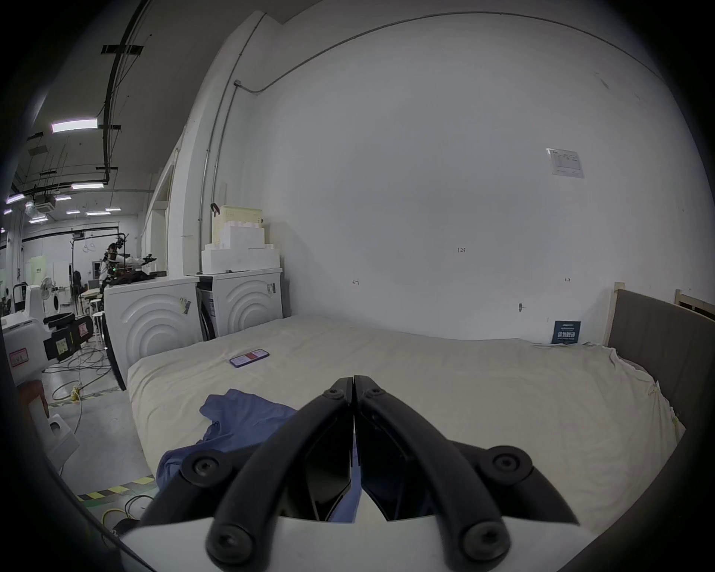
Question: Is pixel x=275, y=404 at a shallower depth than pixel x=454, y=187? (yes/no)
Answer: yes

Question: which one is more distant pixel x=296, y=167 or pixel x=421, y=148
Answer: pixel x=296, y=167

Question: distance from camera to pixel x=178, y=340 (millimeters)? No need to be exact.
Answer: 856

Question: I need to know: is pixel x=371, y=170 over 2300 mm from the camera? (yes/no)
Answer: no

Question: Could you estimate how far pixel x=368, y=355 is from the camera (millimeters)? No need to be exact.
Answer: 861

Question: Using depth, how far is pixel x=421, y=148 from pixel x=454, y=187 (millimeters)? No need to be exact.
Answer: 313

